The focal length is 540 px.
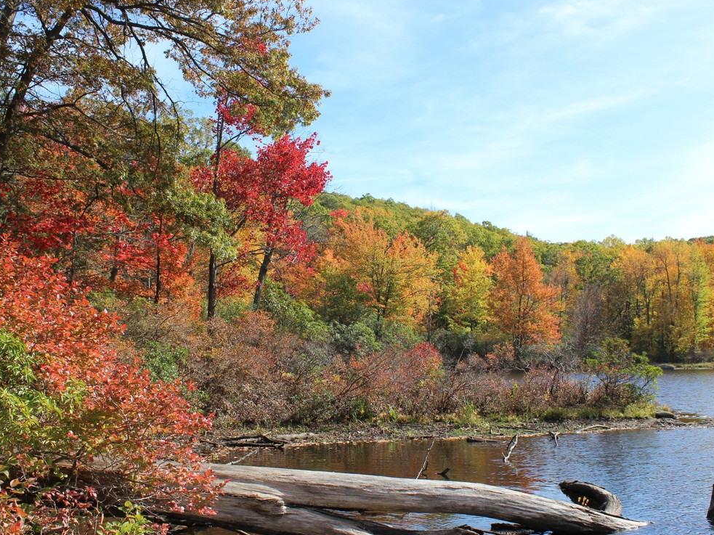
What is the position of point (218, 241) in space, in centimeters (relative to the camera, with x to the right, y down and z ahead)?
(-323, -61, 1268)

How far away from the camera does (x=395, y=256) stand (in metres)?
30.5

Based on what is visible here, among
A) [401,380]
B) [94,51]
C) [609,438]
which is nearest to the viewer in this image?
[94,51]

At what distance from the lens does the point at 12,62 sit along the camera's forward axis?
10875mm

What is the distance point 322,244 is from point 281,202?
1155 centimetres

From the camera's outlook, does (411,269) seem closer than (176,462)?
No

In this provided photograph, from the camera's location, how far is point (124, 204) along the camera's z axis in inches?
484

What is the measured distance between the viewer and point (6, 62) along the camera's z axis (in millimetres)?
10789

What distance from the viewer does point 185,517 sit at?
7554 millimetres

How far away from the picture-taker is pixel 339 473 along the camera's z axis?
26.8ft

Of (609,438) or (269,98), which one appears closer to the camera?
(269,98)

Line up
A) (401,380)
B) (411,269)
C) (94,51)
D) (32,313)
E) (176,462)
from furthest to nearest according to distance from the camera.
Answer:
(411,269)
(401,380)
(94,51)
(176,462)
(32,313)

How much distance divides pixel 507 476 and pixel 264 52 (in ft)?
35.4

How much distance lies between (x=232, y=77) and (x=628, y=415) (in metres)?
17.9

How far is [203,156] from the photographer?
19113 millimetres

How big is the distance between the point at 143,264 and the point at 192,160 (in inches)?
161

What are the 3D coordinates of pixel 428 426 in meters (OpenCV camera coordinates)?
(2.38, 5.32, 18.18)

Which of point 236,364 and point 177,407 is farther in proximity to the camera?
point 236,364

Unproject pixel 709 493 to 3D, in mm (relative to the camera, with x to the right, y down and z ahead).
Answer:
(6768, 4341, 10429)

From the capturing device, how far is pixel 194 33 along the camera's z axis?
11937mm

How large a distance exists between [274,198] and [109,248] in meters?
5.86

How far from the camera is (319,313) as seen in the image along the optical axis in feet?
95.5

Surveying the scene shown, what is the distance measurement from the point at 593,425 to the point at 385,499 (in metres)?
13.3
